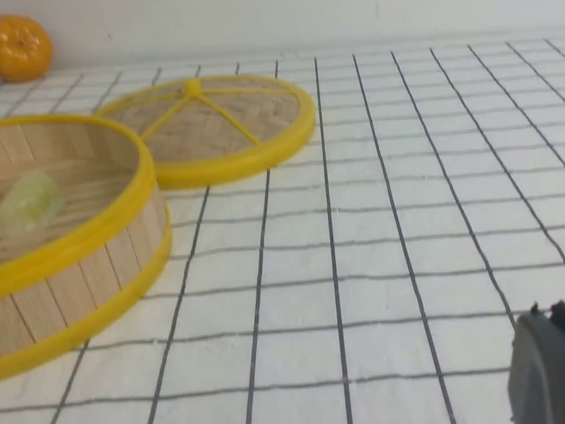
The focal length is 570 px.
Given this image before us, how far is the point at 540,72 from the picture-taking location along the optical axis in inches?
24.29

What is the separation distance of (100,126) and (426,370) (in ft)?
0.983

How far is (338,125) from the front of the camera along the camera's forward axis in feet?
1.809

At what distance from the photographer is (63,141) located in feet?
1.540

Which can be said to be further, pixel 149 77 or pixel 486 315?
pixel 149 77

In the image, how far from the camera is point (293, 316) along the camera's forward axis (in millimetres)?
332

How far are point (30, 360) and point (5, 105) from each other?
43.8cm

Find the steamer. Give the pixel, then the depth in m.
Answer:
[38, 309], 0.306 m

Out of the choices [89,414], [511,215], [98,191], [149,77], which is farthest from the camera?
[149,77]

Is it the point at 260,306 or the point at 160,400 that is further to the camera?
the point at 260,306

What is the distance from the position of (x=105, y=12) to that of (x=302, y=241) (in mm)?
492

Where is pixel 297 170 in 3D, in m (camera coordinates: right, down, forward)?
(0.013, -0.035, 0.484)

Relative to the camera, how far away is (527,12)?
72.2cm

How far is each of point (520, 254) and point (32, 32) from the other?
24.31 inches

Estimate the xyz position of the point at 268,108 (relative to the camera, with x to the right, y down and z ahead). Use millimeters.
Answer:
(-13, -95, 528)

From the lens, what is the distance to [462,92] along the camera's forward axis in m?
0.593

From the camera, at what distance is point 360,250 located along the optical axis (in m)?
0.380

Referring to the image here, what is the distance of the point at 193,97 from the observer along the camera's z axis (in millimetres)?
534
